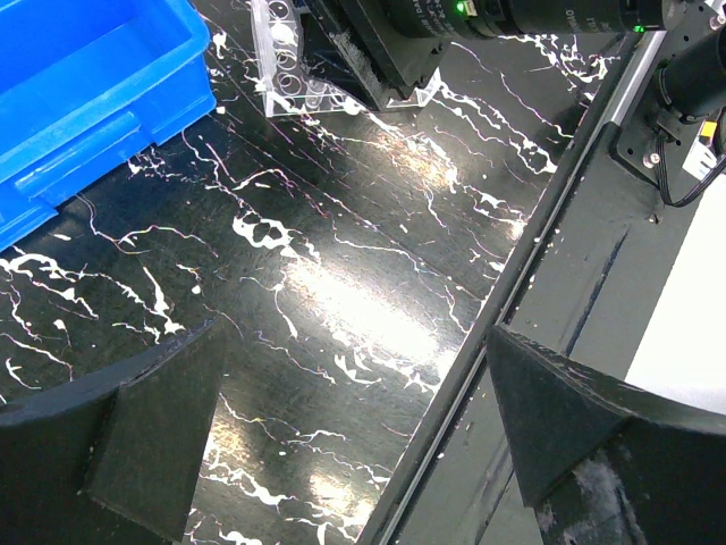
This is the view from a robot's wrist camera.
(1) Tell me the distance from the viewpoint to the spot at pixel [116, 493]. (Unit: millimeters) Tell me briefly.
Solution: The spot at pixel [116, 493] is at a depth of 81 mm.
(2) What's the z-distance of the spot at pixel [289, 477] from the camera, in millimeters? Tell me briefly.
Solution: The camera is separated from the spot at pixel [289, 477] by 318 mm.
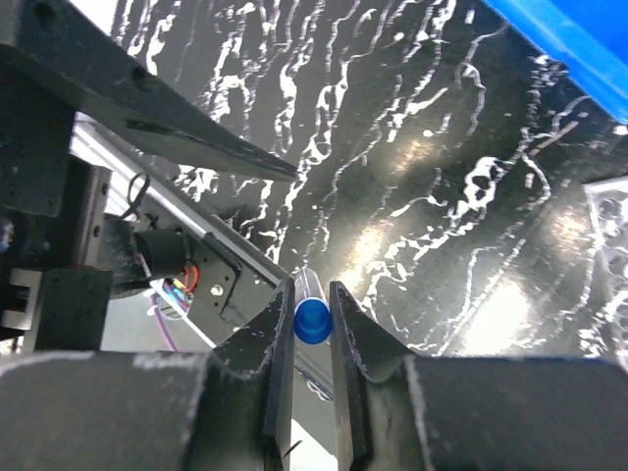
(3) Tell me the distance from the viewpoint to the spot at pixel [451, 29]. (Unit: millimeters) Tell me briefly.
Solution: The spot at pixel [451, 29] is at a depth of 315 mm.
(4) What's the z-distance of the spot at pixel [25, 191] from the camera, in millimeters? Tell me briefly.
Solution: The camera is separated from the spot at pixel [25, 191] by 119 mm.
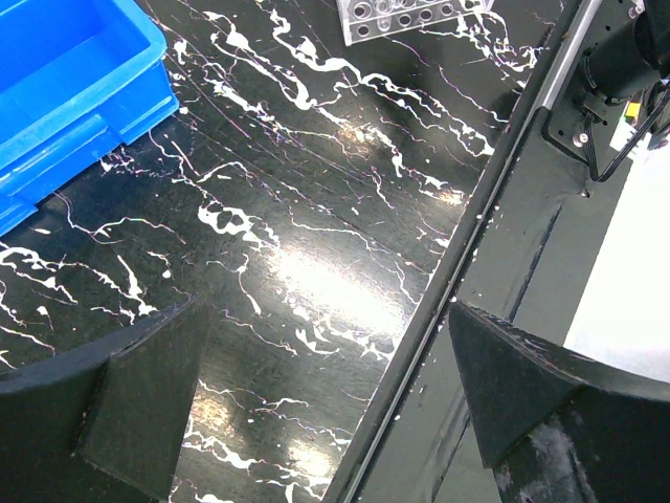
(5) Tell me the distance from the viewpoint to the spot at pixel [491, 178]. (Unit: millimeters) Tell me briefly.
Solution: The spot at pixel [491, 178] is at a depth of 393 mm.
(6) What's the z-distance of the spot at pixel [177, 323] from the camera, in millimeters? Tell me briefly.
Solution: The camera is separated from the spot at pixel [177, 323] by 116 mm.
